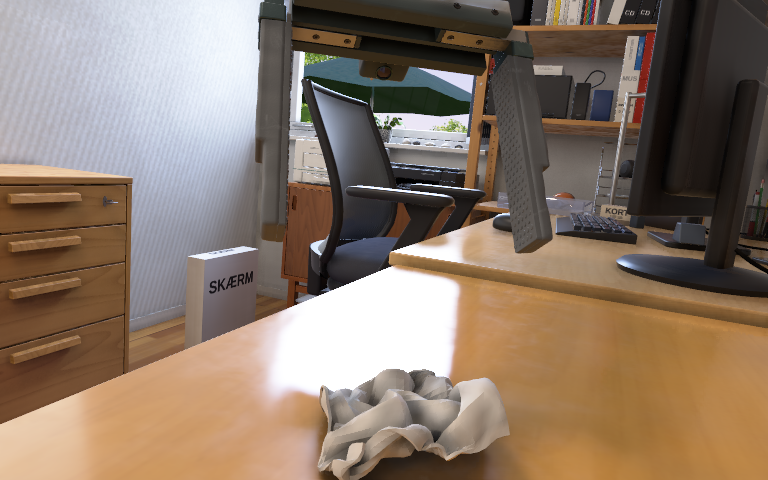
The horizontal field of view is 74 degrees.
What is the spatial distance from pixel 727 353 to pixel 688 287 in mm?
228

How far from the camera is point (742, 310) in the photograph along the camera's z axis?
568mm

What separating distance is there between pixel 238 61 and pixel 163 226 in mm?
990

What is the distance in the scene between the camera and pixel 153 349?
2.178 m

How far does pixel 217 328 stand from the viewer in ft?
7.231

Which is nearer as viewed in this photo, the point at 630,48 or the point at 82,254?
the point at 82,254

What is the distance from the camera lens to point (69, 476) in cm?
20.9

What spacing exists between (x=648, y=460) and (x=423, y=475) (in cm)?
12.2

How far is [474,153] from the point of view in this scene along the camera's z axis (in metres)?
2.105

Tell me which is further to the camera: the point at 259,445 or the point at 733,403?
the point at 733,403

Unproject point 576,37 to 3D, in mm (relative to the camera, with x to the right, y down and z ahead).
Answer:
(754, -794, 2007)

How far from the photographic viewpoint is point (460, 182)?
2224mm

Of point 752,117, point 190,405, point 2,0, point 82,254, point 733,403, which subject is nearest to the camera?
point 190,405

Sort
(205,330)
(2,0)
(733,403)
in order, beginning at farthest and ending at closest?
(205,330)
(2,0)
(733,403)

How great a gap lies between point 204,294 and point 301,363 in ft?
6.185

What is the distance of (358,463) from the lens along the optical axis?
0.219 metres

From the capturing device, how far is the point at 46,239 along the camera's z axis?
1.433 m

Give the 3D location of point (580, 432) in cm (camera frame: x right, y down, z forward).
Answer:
(11.0, 10.7, 28.6)

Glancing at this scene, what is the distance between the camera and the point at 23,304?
1407 mm

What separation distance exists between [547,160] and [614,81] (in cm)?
230.8

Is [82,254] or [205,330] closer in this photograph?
[82,254]

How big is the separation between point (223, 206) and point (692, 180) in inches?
98.92

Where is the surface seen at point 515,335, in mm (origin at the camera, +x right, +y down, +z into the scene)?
(115, 83, 447)
